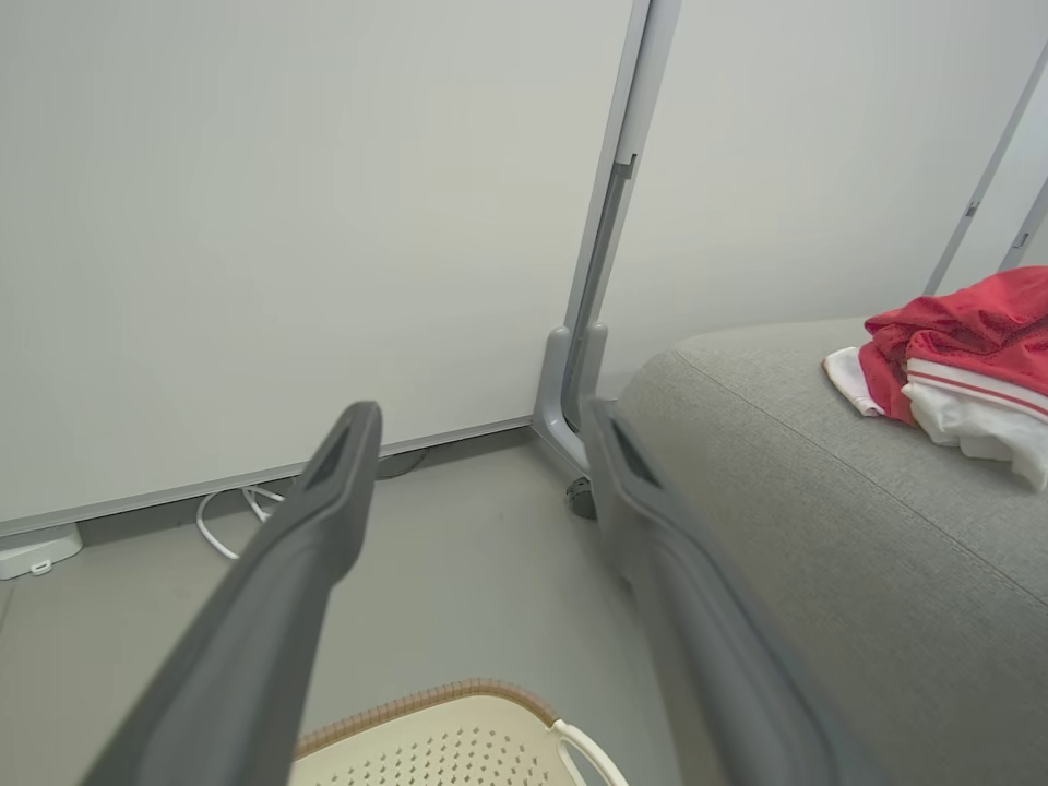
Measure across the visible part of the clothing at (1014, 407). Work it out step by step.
Actual size ~ 16.6 cm
Edge pixels: (983, 279), (1034, 489)
Size in the image = sqrt((1034 - 983)**2 + (489 - 279)**2) = 216 px
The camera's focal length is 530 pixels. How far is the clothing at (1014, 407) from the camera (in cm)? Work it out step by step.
Distance = focal length * actual size / size in the image = 530 * 16.6 / 216 = 40.7 cm
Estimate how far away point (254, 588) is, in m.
0.066
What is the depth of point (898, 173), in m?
1.036
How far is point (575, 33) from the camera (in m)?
0.621
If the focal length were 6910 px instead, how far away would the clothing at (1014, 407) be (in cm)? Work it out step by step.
Distance = focal length * actual size / size in the image = 6910 * 16.6 / 216 = 531.0 cm
